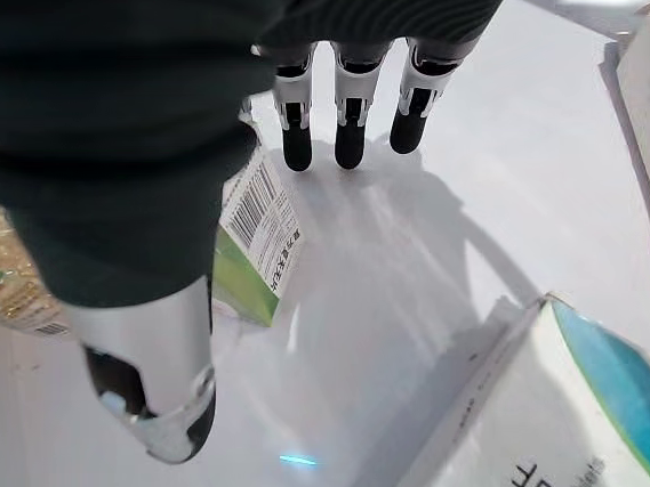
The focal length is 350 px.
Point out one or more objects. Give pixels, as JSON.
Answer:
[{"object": "small box", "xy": [257, 242]}]

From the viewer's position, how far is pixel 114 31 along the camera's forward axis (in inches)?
1.62

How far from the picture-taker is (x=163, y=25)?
0.141ft

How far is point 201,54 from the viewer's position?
4.7 cm

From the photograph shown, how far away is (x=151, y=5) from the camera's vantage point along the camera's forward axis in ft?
0.135

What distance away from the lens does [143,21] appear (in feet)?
0.137

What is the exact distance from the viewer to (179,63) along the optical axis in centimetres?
4.6

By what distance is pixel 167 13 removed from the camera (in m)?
0.042

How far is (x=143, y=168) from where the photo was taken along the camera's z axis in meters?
0.050
